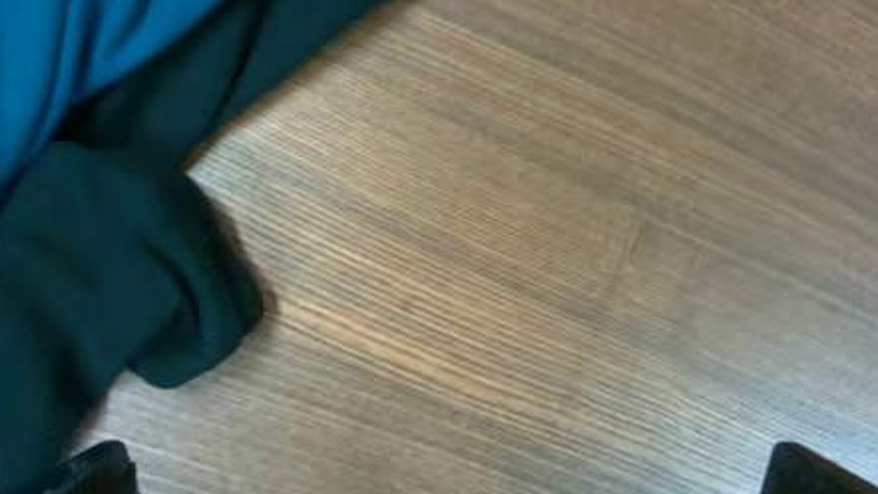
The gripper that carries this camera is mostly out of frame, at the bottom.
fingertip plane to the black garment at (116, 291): 9.4 centimetres.
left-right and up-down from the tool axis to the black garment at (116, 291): 10.0 centimetres to the left and 2.4 centimetres down.
